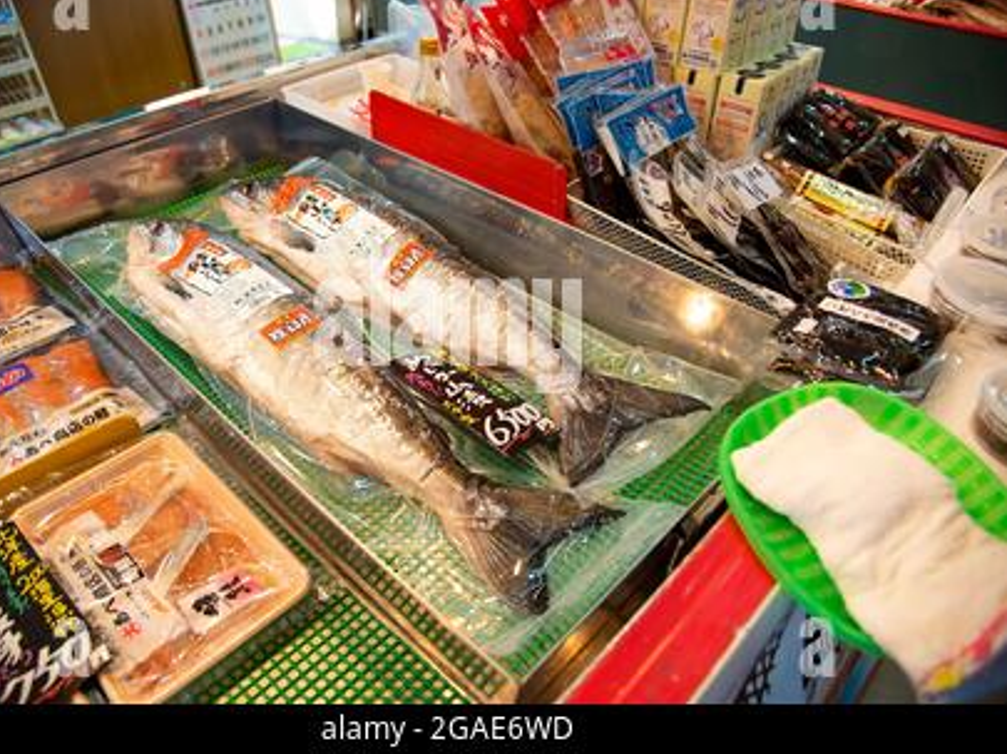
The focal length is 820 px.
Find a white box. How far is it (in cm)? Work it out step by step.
Position in the image: (354, 90)
Opposite edges: (289, 103), (416, 70)
Size in the image = √((416 − 289)² + (103 − 70)²) = 131 px
True size ≈ 24.9 cm
Distance from the camera = focal length × true size ÷ size in the image = 820 × 24.9 ÷ 131 = 155.9 cm
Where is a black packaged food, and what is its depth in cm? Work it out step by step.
Position in the image: (859, 337)
Opposite edges: (777, 334), (943, 337)
Size in the image = √((943 − 777)² + (337 − 334)²) = 166 px
True size ≈ 18.5 cm
Distance from the camera = focal length × true size ÷ size in the image = 820 × 18.5 ÷ 166 = 91.4 cm
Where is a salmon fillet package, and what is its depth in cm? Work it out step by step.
Position in the image: (162, 566)
Opposite edges: (70, 481), (244, 640)
Size in the image = √((244 − 70)² + (640 − 481)²) = 236 px
True size ≈ 24.2 cm
Distance from the camera = focal length × true size ÷ size in the image = 820 × 24.2 ÷ 236 = 84.1 cm
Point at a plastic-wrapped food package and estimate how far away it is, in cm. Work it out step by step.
Position in the image: (421, 436)
Opposite edges: (53, 247), (640, 556)
Size in the image = √((640 − 53)² + (556 − 247)²) = 663 px
True size ≈ 73.5 cm
Distance from the camera = focal length × true size ÷ size in the image = 820 × 73.5 ÷ 663 = 90.9 cm
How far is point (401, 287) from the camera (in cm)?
114.3
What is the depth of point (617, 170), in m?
1.163
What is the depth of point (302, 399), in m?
0.982
